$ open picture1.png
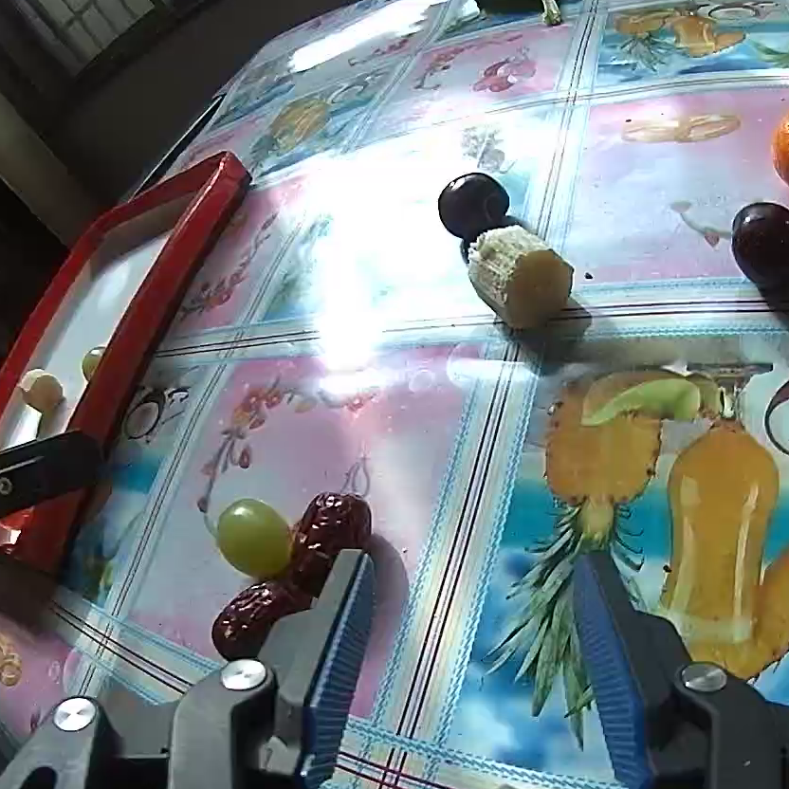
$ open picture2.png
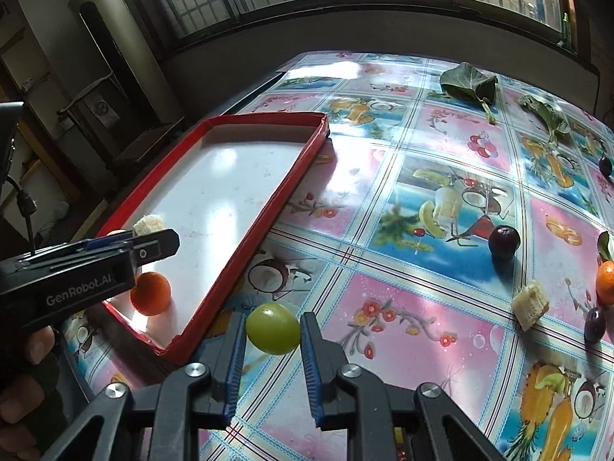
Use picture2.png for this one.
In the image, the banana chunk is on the left.
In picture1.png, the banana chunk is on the right.
